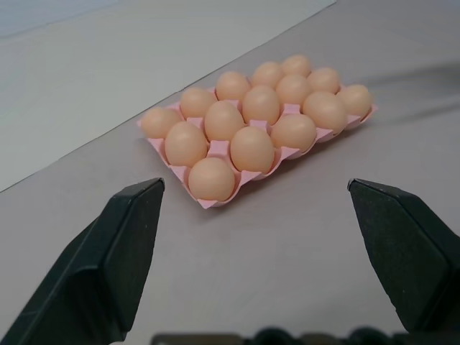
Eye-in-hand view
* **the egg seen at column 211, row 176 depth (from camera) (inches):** 9.1
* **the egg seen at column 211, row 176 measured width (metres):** 0.038
